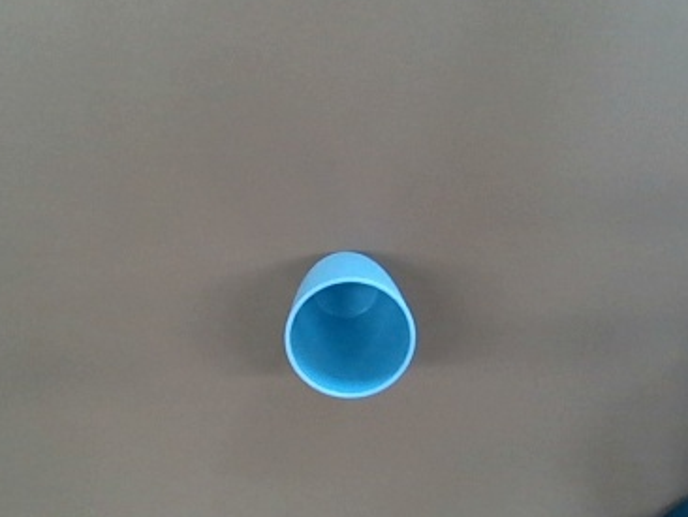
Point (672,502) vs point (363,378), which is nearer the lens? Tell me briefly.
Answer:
Point (363,378), it seems.
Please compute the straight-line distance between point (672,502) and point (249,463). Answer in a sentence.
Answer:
I get 0.347 meters.
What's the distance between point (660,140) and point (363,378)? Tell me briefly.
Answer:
Around 0.262 meters, point to point.
